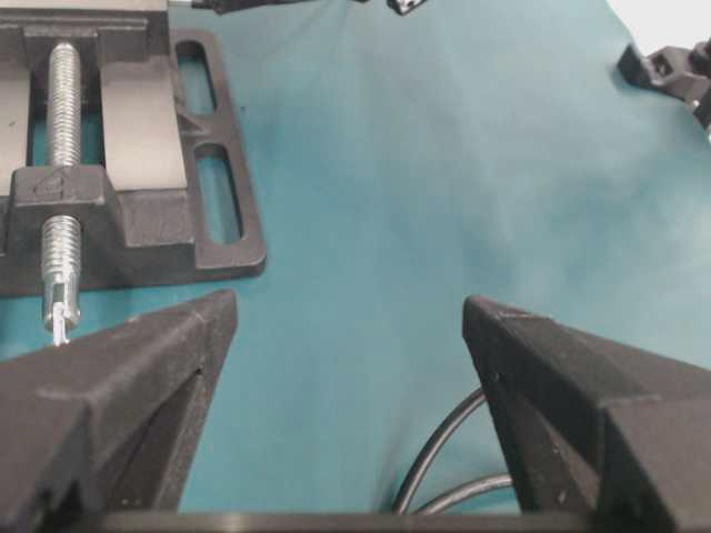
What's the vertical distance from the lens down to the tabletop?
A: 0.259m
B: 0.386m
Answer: A
